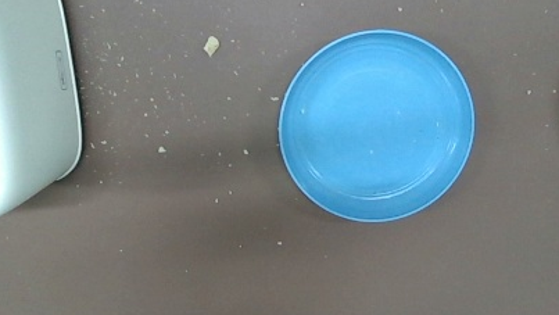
I'm wondering whether the blue plate is less wide than 15 inches. Write 1 for yes and 0 for no.

1

How far is the blue plate from where the picture was taken? Measure in inches. Just the number.

22

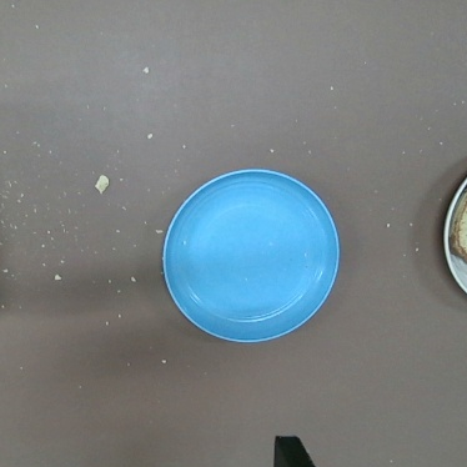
How far is the blue plate from where the picture was taken? Measure in inches. Just the number.

22

